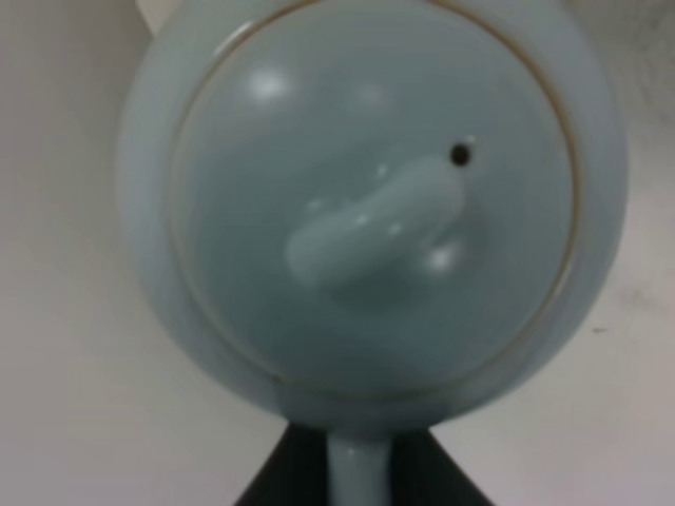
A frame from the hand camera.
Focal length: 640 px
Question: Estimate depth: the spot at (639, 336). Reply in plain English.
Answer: I'd say 8.2 inches.

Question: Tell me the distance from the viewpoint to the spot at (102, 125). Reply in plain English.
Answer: About 10.9 inches.

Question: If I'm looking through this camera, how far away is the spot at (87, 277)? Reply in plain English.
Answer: The camera is 11.6 inches from the spot at (87, 277).

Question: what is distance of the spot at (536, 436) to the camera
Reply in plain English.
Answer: I'd estimate 11.1 inches.

